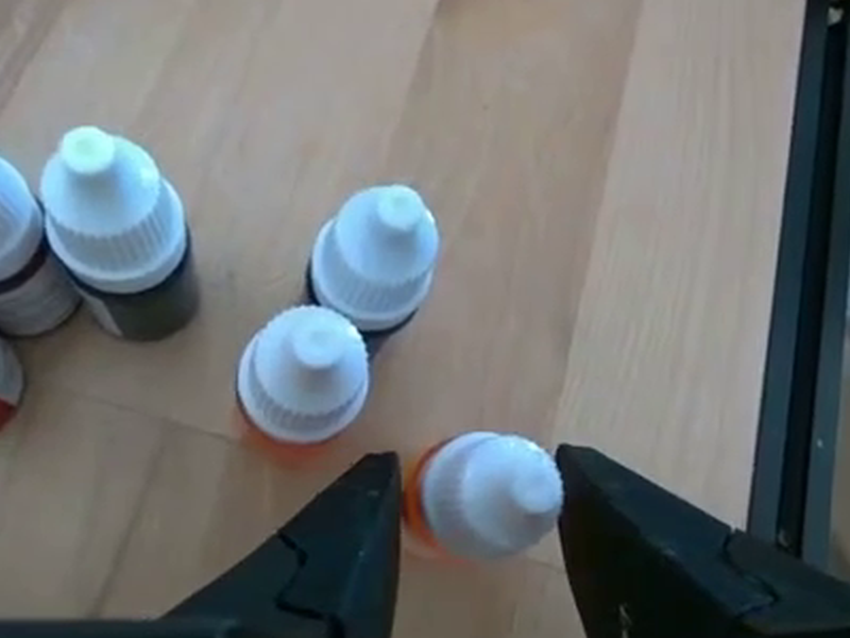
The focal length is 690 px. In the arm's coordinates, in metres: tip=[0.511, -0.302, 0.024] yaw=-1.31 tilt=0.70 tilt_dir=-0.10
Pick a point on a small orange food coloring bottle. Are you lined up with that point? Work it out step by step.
Small orange food coloring bottle: at (483, 494)
Spot straight below the gripper: (473, 466)
Error right in the image ≈ -0.008 m
Error up in the image ≈ -0.006 m
Image right, in the arm's axes = (cos(yaw), sin(yaw)) = (cos(-1.31), sin(-1.31)) = (0.258, -0.966)
Image up, in the arm's axes = (-sin(yaw), cos(yaw)) = (0.966, 0.258)
Move = error right * image right + error up * image up = -0.008 * (0.258, -0.966) + (-0.006) * (0.966, 0.258) = (-0.008, 0.006) m
New position = tip + move = (0.511, -0.302) + (-0.008, 0.006) = (0.503, -0.296) m
Distance to move = sqrt((-0.008)^2 + 0.006^2) = 0.010 m
Lined up (within 0.02 m)? 0.010 < 0.02, so yes
